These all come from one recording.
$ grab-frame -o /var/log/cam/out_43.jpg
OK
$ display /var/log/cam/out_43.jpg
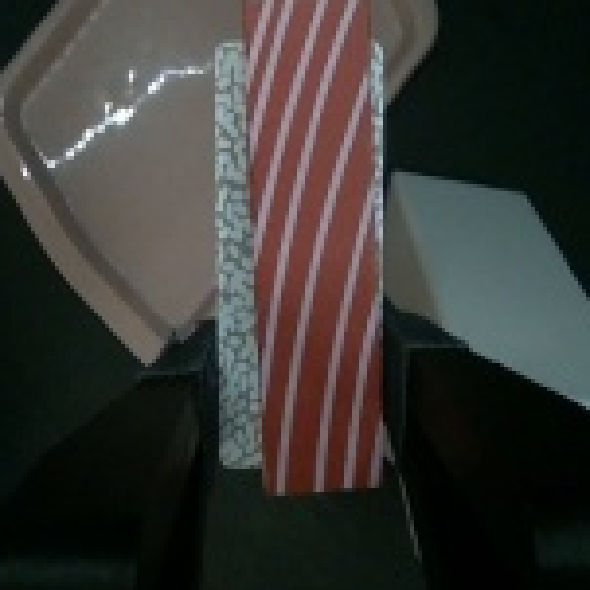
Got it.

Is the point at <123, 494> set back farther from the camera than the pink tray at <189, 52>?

No

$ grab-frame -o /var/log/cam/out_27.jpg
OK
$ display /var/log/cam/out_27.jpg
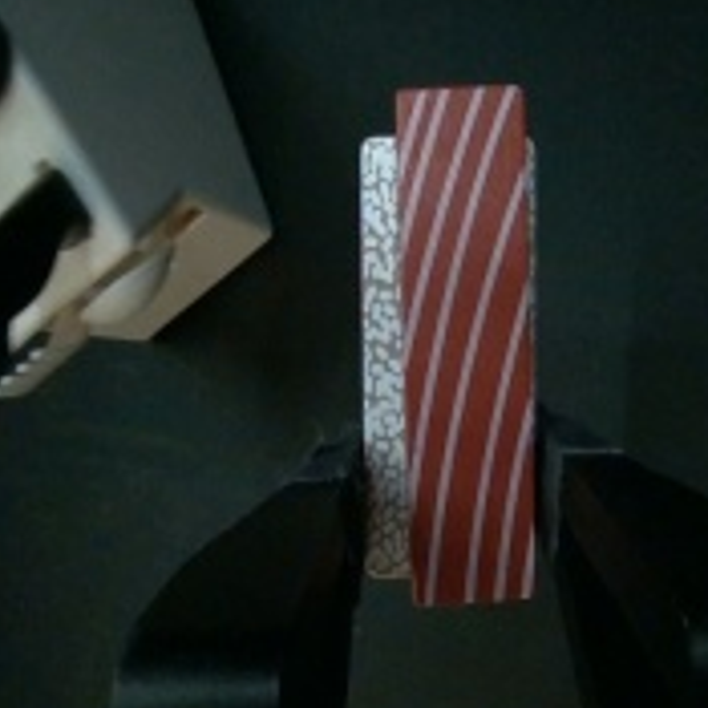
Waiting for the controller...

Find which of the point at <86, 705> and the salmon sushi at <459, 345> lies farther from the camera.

The point at <86, 705>

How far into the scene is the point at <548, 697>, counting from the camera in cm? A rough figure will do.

Roughly 23 centimeters

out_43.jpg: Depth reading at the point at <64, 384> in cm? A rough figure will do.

Roughly 34 centimeters

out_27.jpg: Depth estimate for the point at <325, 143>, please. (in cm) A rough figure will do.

Roughly 27 centimeters

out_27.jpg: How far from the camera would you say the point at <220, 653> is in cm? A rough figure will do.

Roughly 7 centimeters

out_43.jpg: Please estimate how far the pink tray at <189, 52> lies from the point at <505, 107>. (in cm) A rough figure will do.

Roughly 19 centimeters

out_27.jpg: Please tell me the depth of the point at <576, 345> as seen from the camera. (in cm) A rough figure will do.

Roughly 23 centimeters

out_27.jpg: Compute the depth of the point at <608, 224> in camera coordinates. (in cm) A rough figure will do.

Roughly 23 centimeters

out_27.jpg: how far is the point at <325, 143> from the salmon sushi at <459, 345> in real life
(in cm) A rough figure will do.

Roughly 16 centimeters

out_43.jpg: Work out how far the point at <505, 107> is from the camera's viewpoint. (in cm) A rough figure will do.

Roughly 36 centimeters

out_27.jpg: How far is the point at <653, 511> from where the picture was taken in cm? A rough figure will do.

Roughly 9 centimeters

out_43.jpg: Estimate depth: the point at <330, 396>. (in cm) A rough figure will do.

Roughly 12 centimeters

